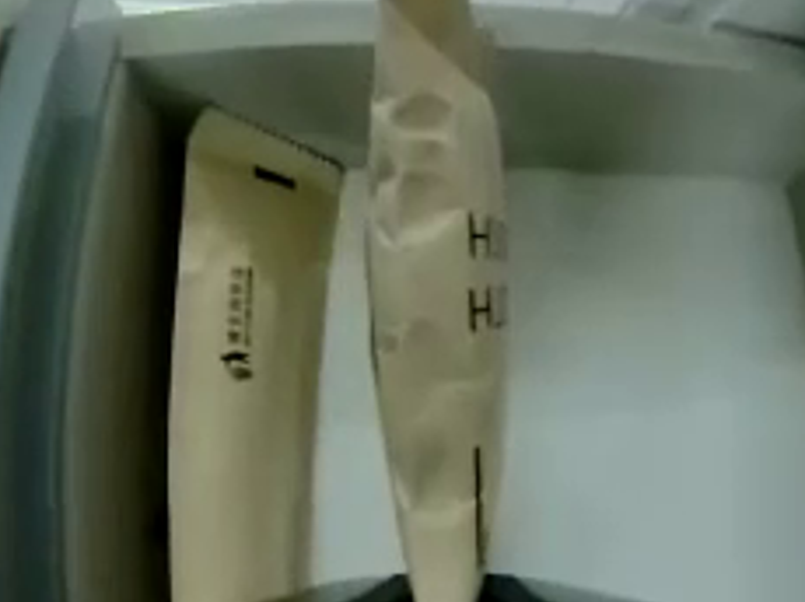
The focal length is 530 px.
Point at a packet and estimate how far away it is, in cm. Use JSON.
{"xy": [435, 281], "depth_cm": 10.6}
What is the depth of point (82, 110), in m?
0.106
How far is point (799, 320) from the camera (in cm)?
16.2
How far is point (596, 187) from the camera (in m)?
0.166
